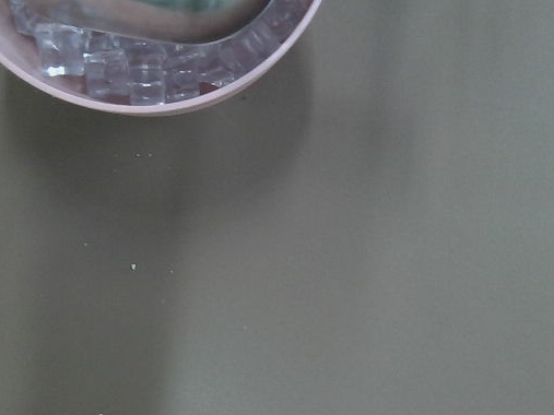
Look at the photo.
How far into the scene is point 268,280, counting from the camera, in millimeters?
Depth: 329 millimeters.
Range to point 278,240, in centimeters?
Roughly 33.1 centimeters from the viewpoint.
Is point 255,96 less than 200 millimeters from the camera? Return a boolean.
False
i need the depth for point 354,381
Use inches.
The camera is 12.9 inches from point 354,381.
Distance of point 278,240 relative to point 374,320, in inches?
Roughly 3.2 inches in a straight line.
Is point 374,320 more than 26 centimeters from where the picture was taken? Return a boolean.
True
